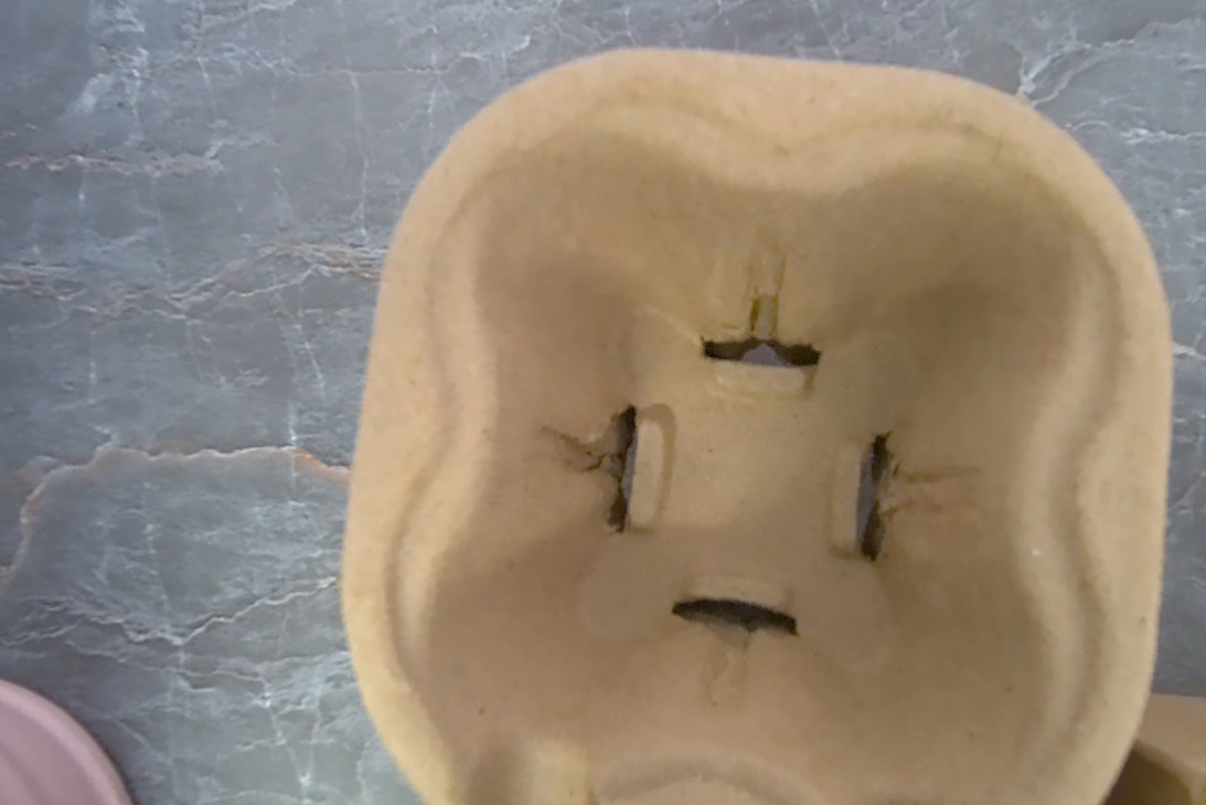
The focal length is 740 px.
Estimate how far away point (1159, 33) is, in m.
0.158
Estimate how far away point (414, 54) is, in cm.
16.5
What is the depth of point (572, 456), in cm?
12.7
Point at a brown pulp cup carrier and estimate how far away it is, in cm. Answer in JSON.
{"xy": [757, 482], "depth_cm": 13.9}
